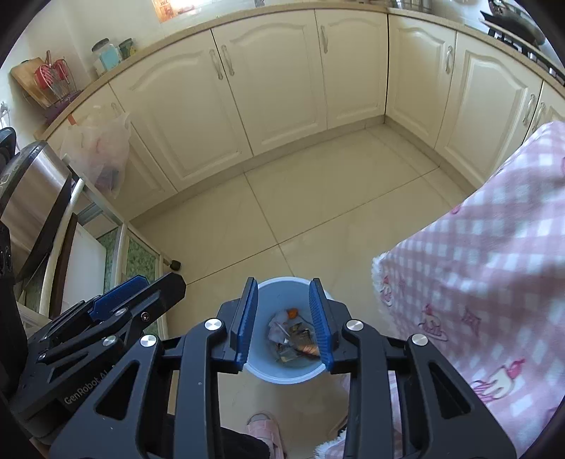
camera depth of the pale blue trash bin at column 272, row 288:
51.6cm
camera depth of pixel column 373, row 237:
79.9cm
camera depth of pixel column 267, row 45:
63.2cm
camera depth of the dark snack wrapper at column 300, row 341:
60.8cm
camera depth of pixel column 386, row 158:
102.1cm
